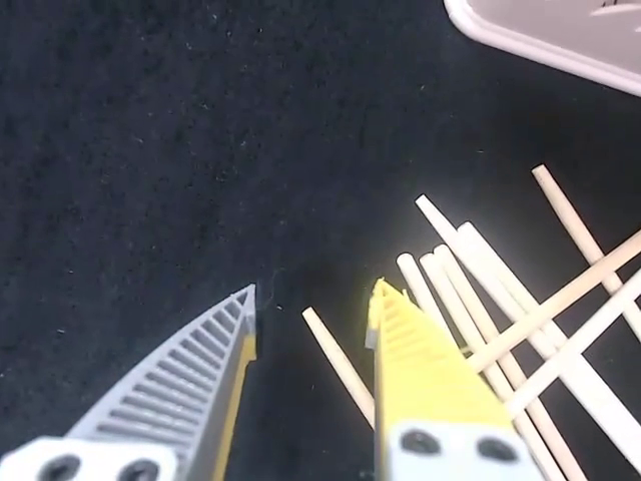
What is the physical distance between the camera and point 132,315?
147 mm

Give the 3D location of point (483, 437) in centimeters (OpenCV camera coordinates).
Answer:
(2.9, 3.4, 7.6)

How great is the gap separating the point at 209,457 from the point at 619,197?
0.162 meters

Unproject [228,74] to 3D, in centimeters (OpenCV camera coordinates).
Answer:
(-2.7, -5.4, 15.5)

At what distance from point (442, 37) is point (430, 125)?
32mm

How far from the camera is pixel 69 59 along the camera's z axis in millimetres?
150

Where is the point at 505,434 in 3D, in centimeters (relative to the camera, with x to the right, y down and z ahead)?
(3.3, 3.4, 7.7)

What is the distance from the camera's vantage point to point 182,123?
0.152 meters

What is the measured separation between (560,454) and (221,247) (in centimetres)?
13.3

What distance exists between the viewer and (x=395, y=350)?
0.103 m

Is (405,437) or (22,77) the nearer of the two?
(405,437)

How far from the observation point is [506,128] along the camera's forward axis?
0.532 ft

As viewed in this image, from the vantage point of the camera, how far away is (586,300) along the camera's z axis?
0.158 m

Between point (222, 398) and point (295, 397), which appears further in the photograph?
point (295, 397)

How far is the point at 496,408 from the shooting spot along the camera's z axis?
8.5cm

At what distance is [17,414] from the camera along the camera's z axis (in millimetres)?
141

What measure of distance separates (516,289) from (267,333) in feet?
0.276

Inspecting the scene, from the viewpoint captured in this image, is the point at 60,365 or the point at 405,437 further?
the point at 60,365

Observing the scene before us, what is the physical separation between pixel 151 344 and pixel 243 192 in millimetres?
57

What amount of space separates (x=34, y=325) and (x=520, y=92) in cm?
18.1

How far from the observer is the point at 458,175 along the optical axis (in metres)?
0.159
